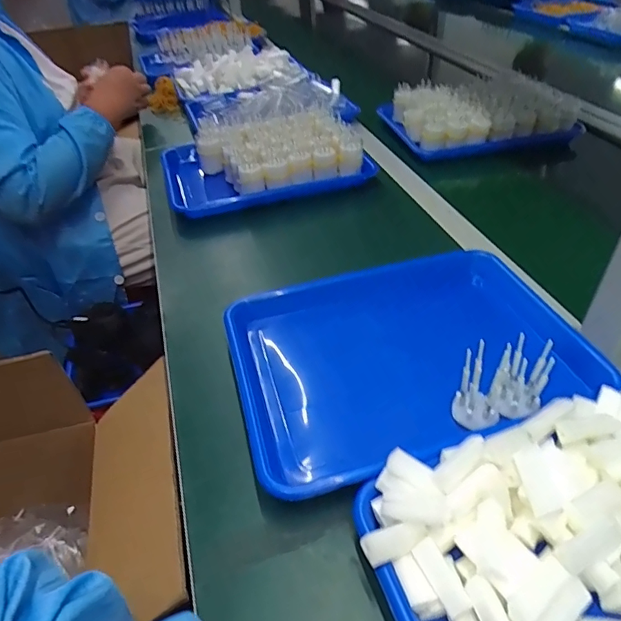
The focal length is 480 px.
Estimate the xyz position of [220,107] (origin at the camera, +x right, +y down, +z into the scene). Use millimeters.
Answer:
(-198, -447, 1049)

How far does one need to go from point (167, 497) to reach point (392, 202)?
569mm

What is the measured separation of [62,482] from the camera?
76.2 centimetres

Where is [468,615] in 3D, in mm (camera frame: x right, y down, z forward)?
(99, 192, 300)

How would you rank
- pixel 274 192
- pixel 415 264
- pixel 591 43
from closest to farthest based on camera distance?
pixel 415 264
pixel 274 192
pixel 591 43

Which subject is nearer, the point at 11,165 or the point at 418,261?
the point at 418,261

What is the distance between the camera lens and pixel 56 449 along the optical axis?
0.734 m

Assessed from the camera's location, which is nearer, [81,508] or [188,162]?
[81,508]

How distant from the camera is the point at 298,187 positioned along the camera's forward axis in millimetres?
759

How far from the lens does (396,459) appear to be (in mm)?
352

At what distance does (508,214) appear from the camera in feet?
3.113

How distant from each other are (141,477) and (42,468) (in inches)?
6.59

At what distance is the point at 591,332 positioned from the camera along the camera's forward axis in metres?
0.450

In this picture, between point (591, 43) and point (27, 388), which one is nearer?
point (27, 388)

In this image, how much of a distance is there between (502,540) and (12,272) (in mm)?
1119

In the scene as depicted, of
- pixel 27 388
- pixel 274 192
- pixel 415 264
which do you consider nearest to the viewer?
pixel 415 264

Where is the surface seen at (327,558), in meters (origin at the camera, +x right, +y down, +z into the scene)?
(0.012, 0.181, 0.349)

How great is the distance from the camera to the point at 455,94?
0.876 metres

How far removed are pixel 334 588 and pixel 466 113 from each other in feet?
2.636

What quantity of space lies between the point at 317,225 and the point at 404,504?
503 mm

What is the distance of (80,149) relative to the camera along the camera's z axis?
0.973 metres

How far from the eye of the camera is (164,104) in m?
1.098

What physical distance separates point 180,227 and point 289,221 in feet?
0.542
